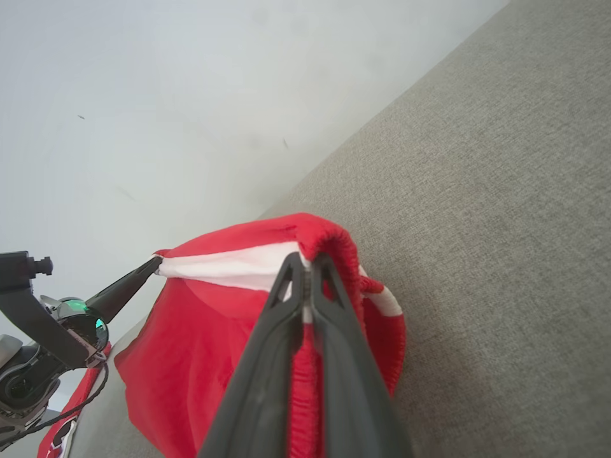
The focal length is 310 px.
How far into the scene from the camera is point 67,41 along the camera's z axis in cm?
39.0

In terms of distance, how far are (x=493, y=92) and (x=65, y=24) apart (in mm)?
486

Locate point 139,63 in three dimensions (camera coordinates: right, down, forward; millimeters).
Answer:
(-219, -219, 413)

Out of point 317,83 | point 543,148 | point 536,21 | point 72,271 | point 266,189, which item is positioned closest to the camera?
point 543,148

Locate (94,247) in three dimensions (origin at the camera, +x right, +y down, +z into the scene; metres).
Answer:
(-0.413, 0.036, 0.622)

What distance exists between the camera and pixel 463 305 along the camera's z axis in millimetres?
114

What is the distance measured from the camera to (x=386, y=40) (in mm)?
409

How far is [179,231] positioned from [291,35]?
0.40 m

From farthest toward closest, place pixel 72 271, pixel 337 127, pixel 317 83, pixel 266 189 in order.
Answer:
pixel 72 271, pixel 266 189, pixel 337 127, pixel 317 83

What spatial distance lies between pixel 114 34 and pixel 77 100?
0.376 ft

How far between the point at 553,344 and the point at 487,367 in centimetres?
2.1

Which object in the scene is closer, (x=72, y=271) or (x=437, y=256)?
(x=437, y=256)

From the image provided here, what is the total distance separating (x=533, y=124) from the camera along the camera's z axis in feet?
0.43

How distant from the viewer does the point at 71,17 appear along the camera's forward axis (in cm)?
37.4

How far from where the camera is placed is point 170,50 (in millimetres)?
406

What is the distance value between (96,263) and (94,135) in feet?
0.98

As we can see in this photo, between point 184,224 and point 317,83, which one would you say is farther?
point 184,224

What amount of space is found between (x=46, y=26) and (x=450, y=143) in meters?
0.50

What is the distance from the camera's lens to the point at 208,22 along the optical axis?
1.270ft

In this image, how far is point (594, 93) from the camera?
11.8 centimetres

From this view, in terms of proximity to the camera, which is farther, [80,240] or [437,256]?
[80,240]

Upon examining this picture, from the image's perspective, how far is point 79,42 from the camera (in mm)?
393

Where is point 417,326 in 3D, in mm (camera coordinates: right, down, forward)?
(45, 39, 124)
